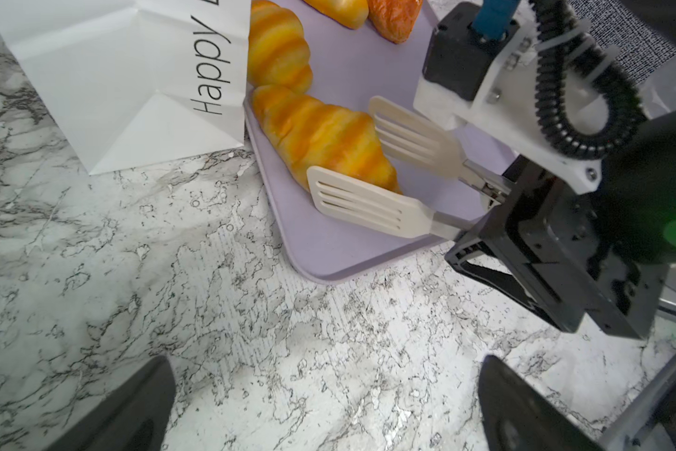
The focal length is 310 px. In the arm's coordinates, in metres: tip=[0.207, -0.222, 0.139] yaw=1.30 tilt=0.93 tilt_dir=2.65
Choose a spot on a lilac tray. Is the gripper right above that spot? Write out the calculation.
Lilac tray: pixel (346, 241)
Spot straight below the gripper: (262, 362)
Gap right in the image ≈ 0.061 m
Gap up in the image ≈ 0.081 m
Image right, in the arm's axes = (cos(yaw), sin(yaw)) = (cos(1.30), sin(1.30)) = (0.267, 0.964)
Image up, in the arm's axes = (-sin(yaw), cos(yaw)) = (-0.964, 0.267)
Move = gap right × image right + gap up × image up = 0.061 × (0.267, 0.964) + 0.081 × (-0.964, 0.267) = (-0.062, 0.080) m
New position = tip + move = (0.207, -0.222) + (-0.062, 0.080) = (0.145, -0.142) m
Distance to move = √((-0.062)² + 0.080²) = 0.101 m
Lined up (within 0.02 m)? 0.101 ≥ 0.02, so no
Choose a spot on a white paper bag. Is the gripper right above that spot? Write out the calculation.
White paper bag: pixel (104, 28)
Spot straight below the gripper: (262, 362)
Gap right in the image ≈ -0.095 m
Gap up in the image ≈ 0.130 m
Image right, in the arm's axes = (cos(yaw), sin(yaw)) = (cos(1.30), sin(1.30)) = (0.267, 0.964)
Image up, in the arm's axes = (-sin(yaw), cos(yaw)) = (-0.964, 0.267)
Move = gap right × image right + gap up × image up = -0.095 × (0.267, 0.964) + 0.130 × (-0.964, 0.267) = (-0.151, -0.057) m
New position = tip + move = (0.207, -0.222) + (-0.151, -0.057) = (0.056, -0.279) m
Distance to move = √((-0.151)² + (-0.057)²) = 0.161 m
Lined up (within 0.02 m)? 0.161 ≥ 0.02, so no
